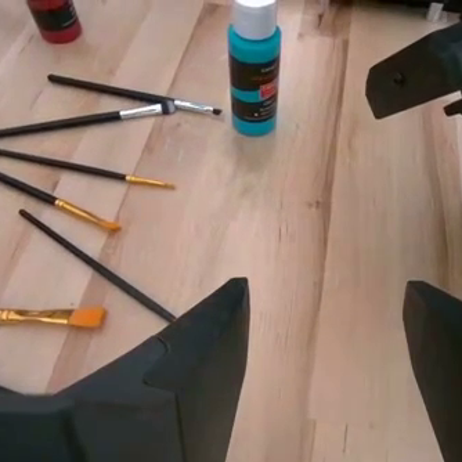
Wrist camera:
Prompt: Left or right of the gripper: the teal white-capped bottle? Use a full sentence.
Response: For alignment with the teal white-capped bottle, the direction of travel is left.

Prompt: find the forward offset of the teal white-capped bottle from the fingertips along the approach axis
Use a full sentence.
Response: Projected onto the approach axis, the distance from the fingertips to the teal white-capped bottle comes to 21.1 cm.

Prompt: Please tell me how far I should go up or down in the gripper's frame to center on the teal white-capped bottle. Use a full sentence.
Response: From the hand camera's perspective, the teal white-capped bottle is offset from the gripper centerline by 6.4 cm up.

